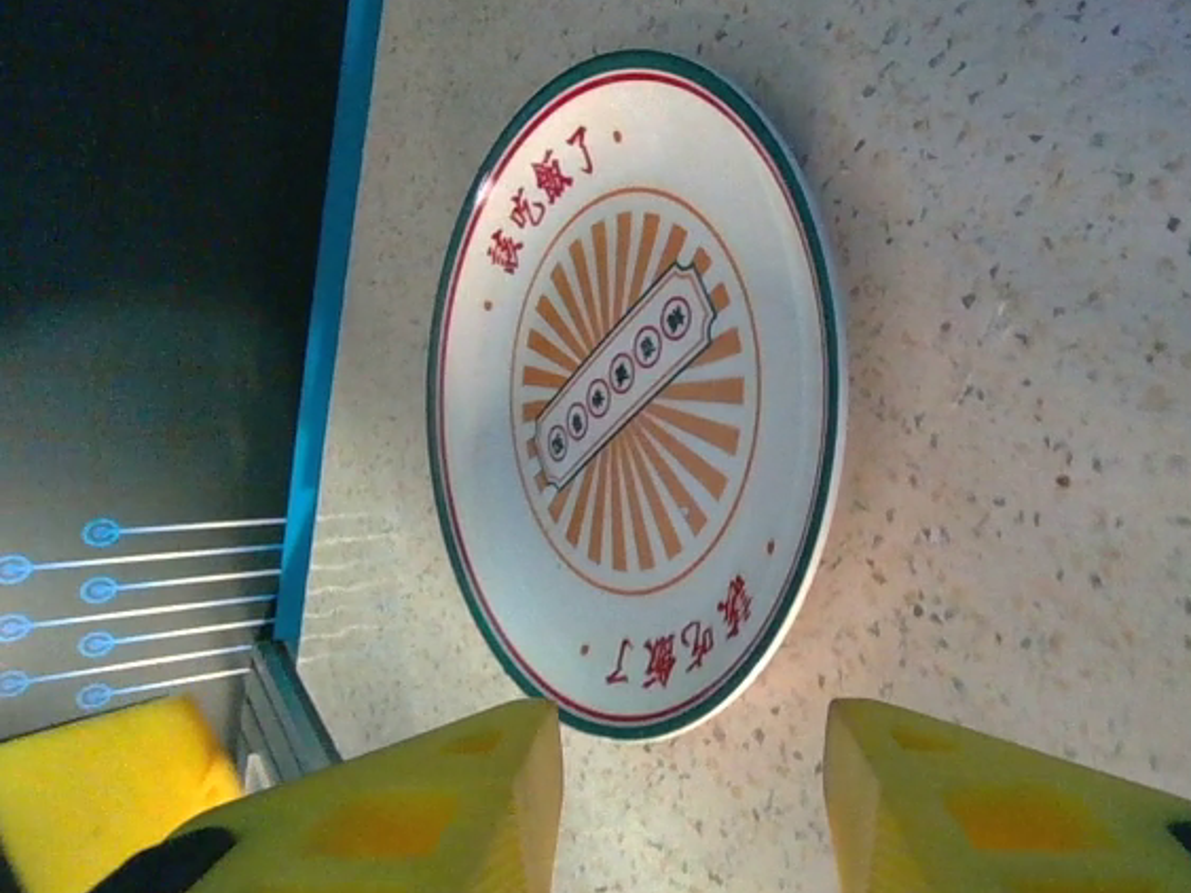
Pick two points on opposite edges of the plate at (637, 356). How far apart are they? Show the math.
Real span ≈ 17.1 cm
Opposite edges: (635, 51), (635, 739)
Span in pixels = 739 − 51 = 688 px
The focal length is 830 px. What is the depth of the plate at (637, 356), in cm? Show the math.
Distance from the camera = focal length × real span ÷ span in pixels = 830 × 17.1 ÷ 688 = 20.6 cm
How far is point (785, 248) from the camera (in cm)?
17.5
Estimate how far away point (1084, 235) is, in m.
0.14
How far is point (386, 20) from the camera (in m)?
0.37
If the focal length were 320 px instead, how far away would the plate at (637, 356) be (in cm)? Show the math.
Distance from the camera = focal length × real span ÷ span in pixels = 320 × 17.1 ÷ 688 = 8.0 cm
